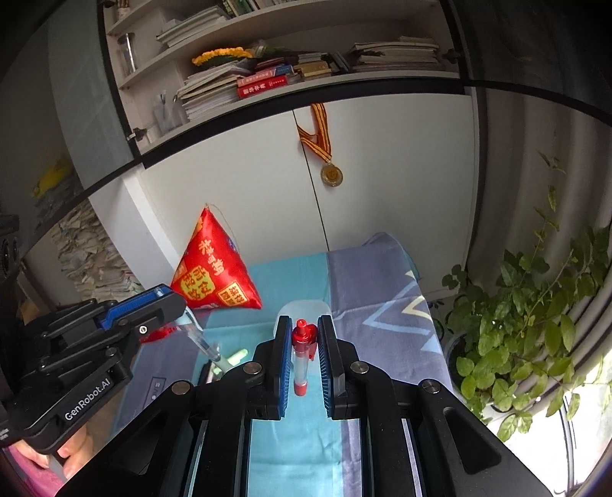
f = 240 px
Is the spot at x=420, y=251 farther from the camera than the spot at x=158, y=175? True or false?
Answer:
true
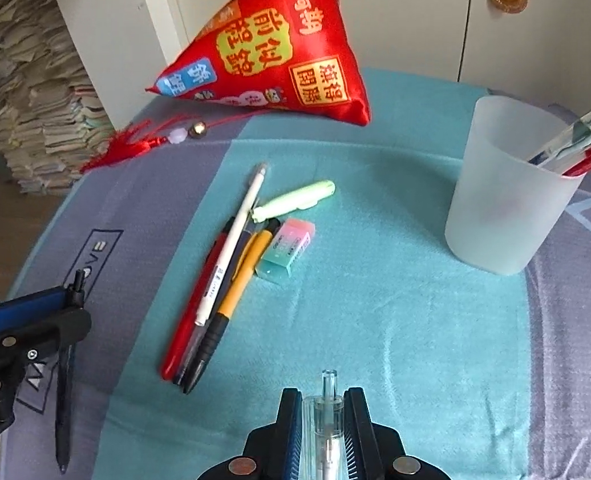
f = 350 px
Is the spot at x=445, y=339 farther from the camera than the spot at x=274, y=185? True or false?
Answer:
false
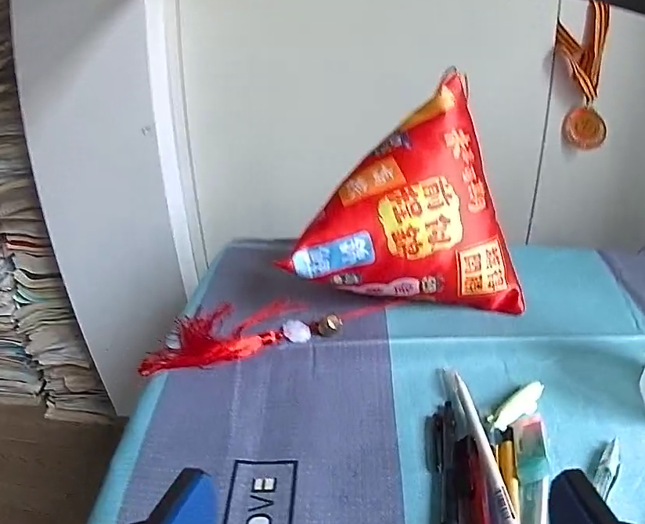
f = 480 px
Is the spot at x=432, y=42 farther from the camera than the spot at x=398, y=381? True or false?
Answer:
true
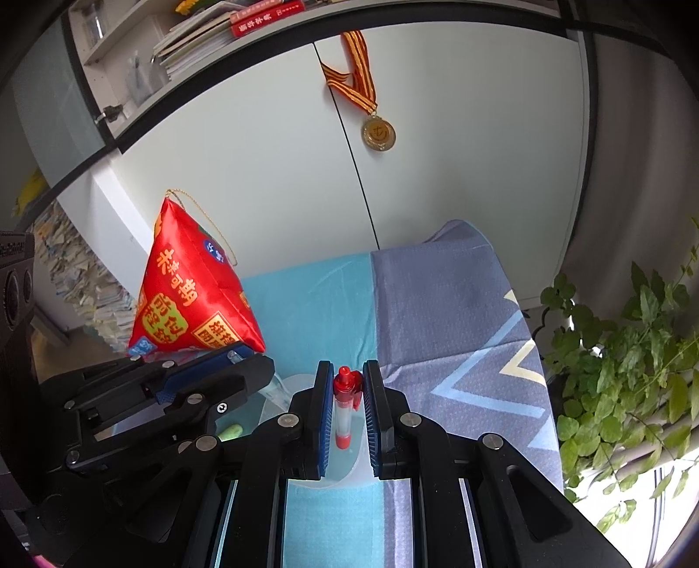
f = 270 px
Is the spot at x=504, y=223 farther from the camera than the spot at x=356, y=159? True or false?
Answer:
true
